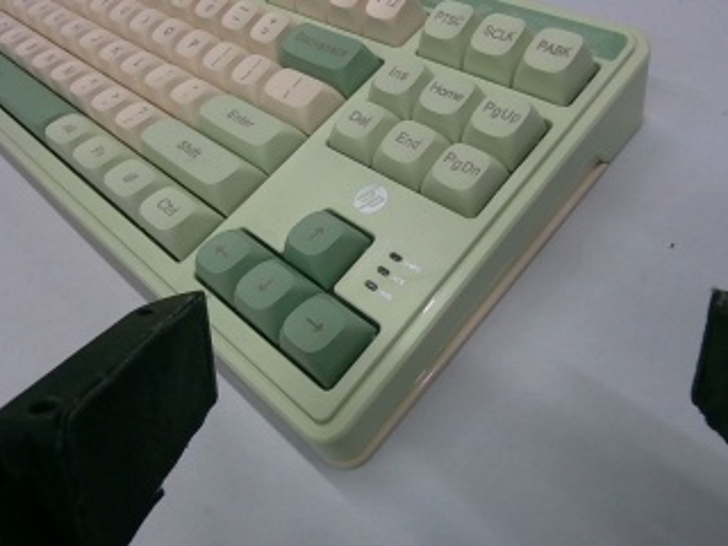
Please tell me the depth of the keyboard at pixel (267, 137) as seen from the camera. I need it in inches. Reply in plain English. The camera is 6.2 inches from the keyboard at pixel (267, 137).
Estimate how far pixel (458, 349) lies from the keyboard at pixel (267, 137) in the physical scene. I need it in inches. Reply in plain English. Roughly 3.5 inches in a straight line.
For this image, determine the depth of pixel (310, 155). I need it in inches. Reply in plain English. It's 6.2 inches away.
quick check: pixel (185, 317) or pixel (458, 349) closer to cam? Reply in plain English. Pixel (185, 317) is in front.
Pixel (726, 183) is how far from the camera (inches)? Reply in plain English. Close to 5.7 inches.
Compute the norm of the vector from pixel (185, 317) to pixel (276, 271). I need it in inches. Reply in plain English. ~1.9 inches
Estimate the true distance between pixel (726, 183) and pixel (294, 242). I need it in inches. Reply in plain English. The distance is about 5.2 inches.
